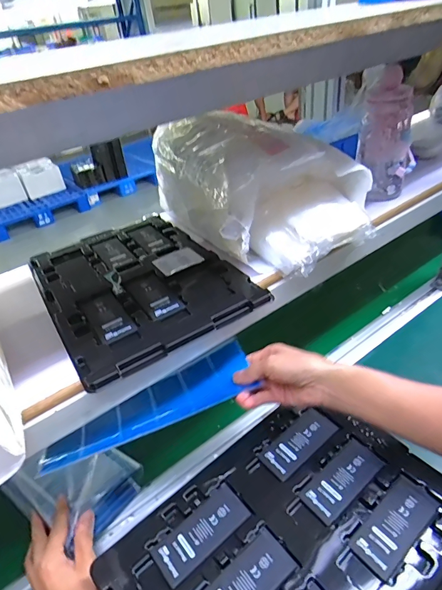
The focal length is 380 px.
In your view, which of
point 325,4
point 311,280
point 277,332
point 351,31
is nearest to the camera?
point 351,31

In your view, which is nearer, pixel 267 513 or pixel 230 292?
pixel 267 513

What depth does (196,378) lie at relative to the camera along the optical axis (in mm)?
496

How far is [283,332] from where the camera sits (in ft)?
3.433

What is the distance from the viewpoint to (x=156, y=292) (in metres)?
0.492

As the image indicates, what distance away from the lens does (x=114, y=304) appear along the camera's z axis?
0.481 m

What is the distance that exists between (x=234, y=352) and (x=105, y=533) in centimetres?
28.5

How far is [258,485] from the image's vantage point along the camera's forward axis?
16.77 inches

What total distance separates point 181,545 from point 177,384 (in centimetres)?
17.4

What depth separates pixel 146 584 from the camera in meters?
0.362

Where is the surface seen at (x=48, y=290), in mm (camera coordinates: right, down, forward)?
(-231, -6, 516)

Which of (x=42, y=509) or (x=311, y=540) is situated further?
(x=42, y=509)

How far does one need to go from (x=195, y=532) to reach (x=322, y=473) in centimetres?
15.0

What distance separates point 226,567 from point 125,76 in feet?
1.395

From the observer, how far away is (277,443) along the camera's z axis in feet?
1.522

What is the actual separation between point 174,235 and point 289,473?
380 millimetres

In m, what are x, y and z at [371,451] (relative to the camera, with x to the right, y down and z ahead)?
(0.173, 0.180, 0.442)

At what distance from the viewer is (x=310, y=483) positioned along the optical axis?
422 millimetres

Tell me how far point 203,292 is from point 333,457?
246 mm

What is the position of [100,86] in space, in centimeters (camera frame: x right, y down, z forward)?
(-7.7, -13.3, 24.6)

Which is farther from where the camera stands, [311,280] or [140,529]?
[311,280]

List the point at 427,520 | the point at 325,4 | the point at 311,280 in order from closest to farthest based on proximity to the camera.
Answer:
the point at 427,520
the point at 311,280
the point at 325,4

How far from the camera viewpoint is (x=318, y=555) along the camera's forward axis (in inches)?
14.32
